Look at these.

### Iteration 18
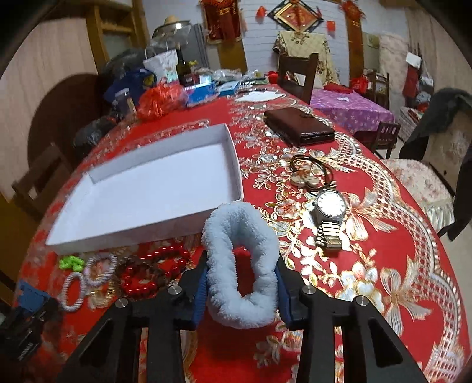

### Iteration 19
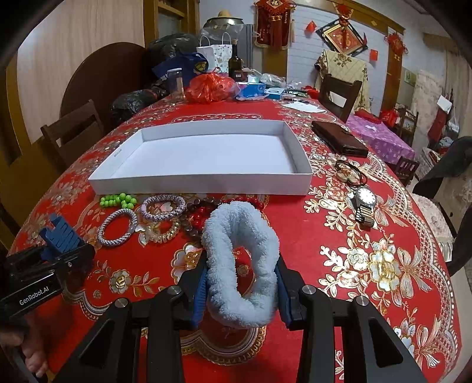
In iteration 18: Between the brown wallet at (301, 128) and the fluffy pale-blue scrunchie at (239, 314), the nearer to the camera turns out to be the fluffy pale-blue scrunchie.
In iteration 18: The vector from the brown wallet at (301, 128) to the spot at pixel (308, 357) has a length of 31.9 cm.
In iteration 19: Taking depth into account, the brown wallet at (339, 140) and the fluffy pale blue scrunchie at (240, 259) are 32.8 cm apart.
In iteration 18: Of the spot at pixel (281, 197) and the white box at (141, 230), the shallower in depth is the white box at (141, 230).
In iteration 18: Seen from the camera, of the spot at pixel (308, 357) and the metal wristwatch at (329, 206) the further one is the metal wristwatch at (329, 206).
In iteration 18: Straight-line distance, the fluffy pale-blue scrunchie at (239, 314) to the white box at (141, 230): 13.6 cm.
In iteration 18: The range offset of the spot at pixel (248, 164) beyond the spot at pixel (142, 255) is 8.1 cm.
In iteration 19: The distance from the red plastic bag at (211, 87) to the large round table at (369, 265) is 78.2 cm.
